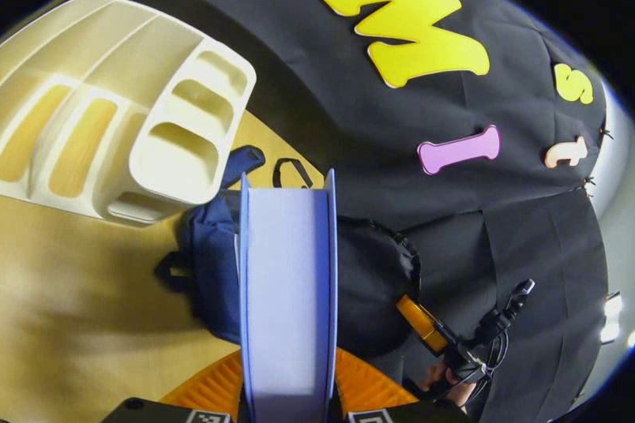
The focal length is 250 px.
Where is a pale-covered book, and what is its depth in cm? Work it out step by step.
Location: (287, 304)
Endpoints: (240, 324), (336, 321)
Size in the image = √((336 − 240)² + (324 − 321)²) = 96 px
Actual size ≈ 4.0 cm
Depth = focal length × actual size ÷ size in the image = 250 × 4.0 ÷ 96 = 10.4 cm
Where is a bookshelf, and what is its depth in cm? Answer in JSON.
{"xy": [103, 114], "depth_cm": 21.1}
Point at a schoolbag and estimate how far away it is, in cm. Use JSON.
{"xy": [373, 288], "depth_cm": 35.8}
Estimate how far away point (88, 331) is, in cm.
19.0
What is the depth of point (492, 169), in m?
0.610
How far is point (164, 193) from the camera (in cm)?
18.5
